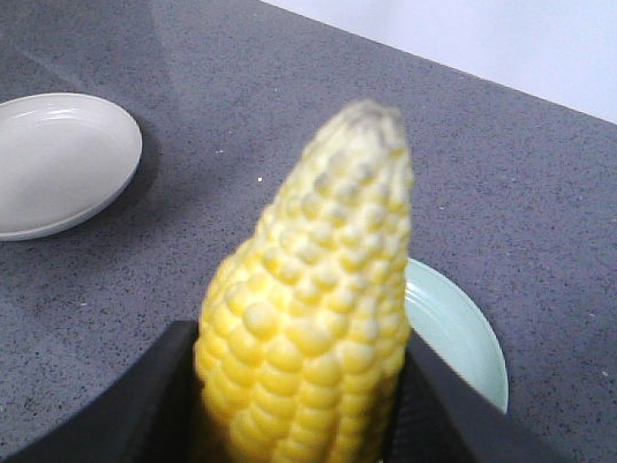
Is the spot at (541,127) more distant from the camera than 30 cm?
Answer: Yes
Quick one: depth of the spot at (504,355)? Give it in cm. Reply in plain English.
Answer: Measured from the camera, the spot at (504,355) is 42.5 cm away.
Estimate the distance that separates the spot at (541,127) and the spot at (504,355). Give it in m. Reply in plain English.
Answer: The actual distance between the spot at (541,127) and the spot at (504,355) is close to 0.283 m.
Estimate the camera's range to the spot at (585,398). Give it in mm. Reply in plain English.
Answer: The estimated depth of the spot at (585,398) from the camera is 406 mm.
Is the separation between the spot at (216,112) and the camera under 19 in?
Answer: No
